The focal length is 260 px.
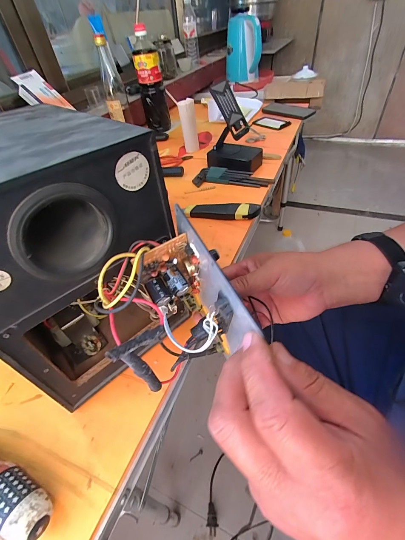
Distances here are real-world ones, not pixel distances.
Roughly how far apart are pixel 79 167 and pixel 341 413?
0.209 metres

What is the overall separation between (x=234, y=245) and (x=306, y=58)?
195.4 centimetres

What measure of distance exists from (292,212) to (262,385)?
1.371 meters

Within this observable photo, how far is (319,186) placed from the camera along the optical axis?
4.823 feet

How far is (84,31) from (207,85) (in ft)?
1.726

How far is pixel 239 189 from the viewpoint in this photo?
1.859 ft

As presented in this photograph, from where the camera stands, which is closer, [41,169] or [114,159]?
[41,169]

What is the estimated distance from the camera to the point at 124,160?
181 mm

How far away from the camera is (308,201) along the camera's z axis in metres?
1.407

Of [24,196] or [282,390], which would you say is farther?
[24,196]

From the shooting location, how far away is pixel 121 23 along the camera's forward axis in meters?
1.048

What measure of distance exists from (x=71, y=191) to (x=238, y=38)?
135.2 centimetres

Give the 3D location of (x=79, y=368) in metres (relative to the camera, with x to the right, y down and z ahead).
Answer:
(-0.135, 0.108, 0.283)

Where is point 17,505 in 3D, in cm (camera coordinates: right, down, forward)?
(-13.3, 17.0, 18.6)

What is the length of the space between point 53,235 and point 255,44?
4.482 ft

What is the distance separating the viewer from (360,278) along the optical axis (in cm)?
26.7

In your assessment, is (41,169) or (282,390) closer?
(282,390)

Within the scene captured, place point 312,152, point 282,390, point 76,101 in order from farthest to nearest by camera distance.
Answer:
point 312,152 → point 76,101 → point 282,390

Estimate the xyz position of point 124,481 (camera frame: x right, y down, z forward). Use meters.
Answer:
(-0.068, 0.184, 0.224)

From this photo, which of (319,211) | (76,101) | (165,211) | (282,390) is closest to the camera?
(282,390)

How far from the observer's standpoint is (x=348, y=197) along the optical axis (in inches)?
55.36

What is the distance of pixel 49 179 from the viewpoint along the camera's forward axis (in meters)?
0.153

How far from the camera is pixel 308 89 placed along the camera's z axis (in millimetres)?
909
